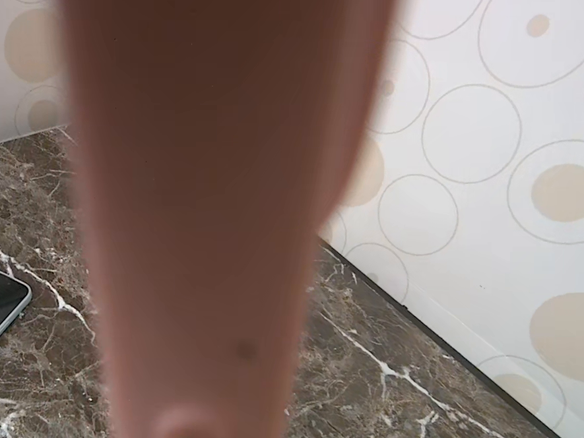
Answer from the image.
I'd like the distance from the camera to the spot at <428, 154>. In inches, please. About 24.3 in.
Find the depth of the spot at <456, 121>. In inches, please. About 23.1 in.
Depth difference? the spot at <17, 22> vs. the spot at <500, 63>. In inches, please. About 3.5 in.
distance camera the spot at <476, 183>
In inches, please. About 23.3 in.
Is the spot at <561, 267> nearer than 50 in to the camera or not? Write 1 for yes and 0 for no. 1
